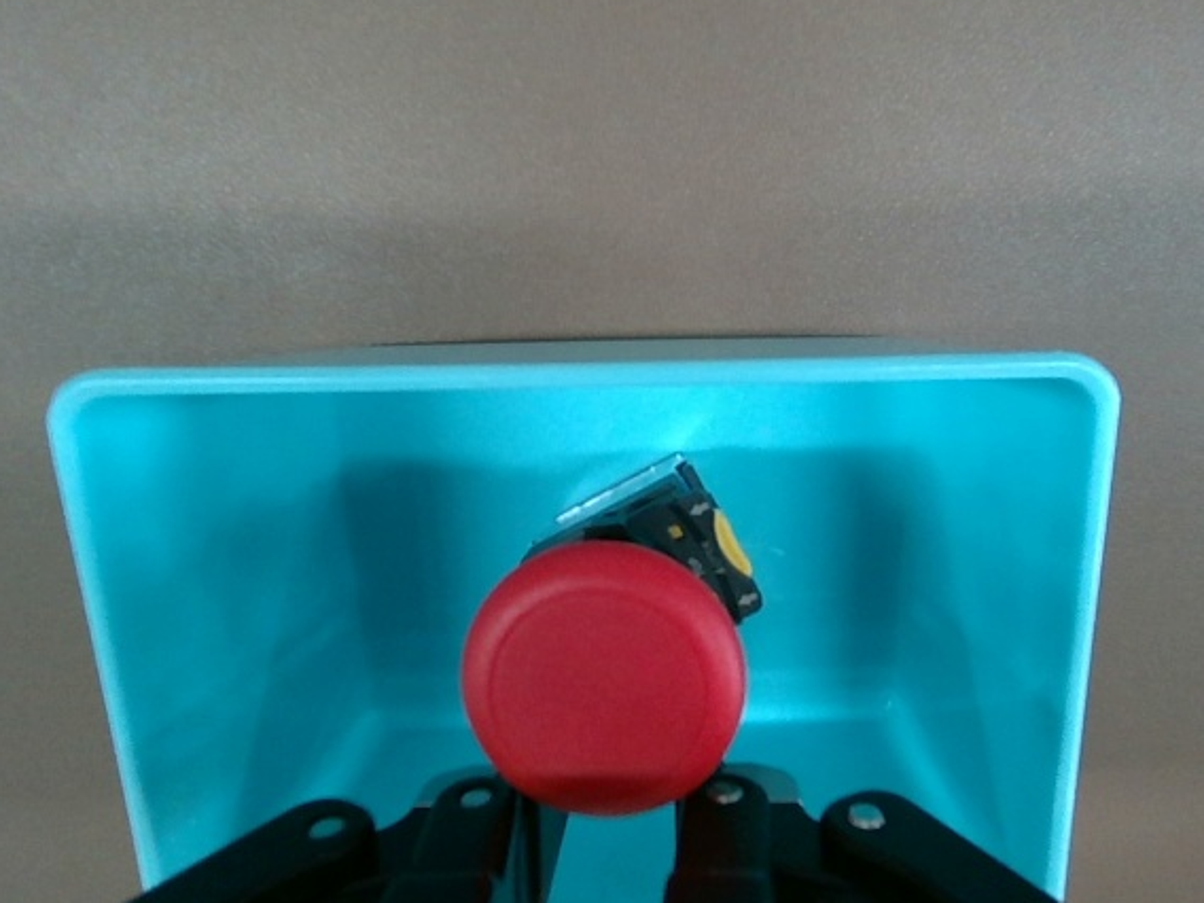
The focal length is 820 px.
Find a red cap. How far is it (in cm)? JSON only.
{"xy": [607, 679], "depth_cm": 10.4}
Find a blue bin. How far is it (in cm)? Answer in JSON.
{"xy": [204, 607], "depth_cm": 13.7}
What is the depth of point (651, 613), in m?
0.104
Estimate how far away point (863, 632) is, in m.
0.195
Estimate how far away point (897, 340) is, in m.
0.176
